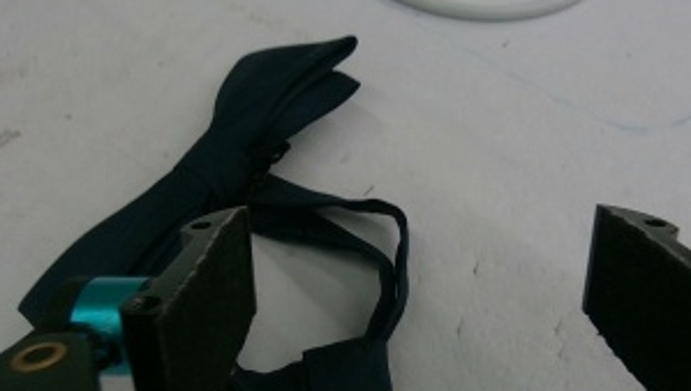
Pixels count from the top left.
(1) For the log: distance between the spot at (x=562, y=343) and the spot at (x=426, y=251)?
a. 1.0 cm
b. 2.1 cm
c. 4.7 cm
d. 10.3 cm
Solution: c
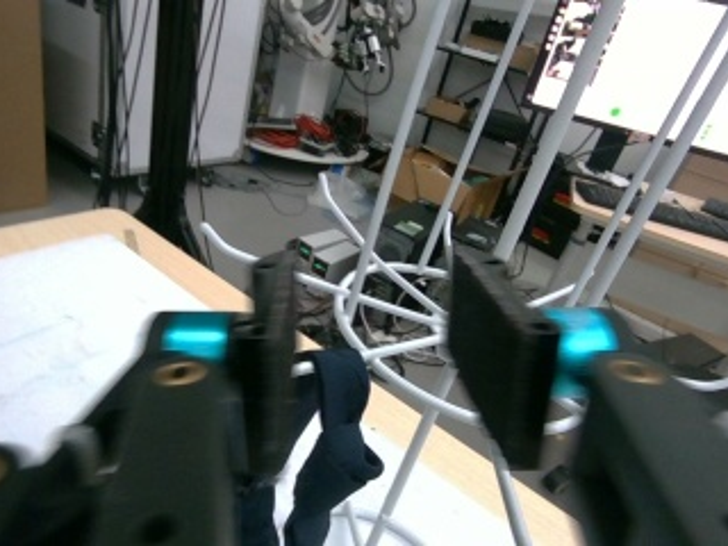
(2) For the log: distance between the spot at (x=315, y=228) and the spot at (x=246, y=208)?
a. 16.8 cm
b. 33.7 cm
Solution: b
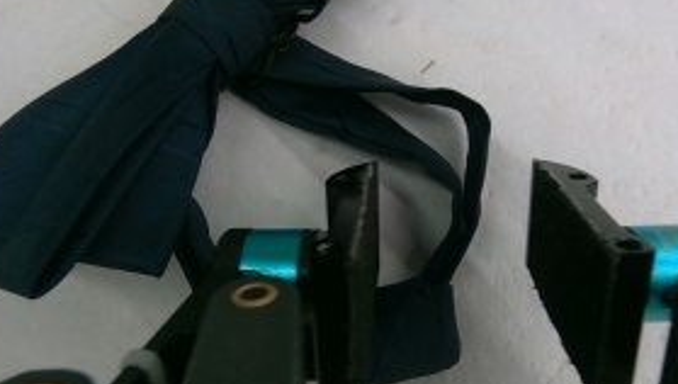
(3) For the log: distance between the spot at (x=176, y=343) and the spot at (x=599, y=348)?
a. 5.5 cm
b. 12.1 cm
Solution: a
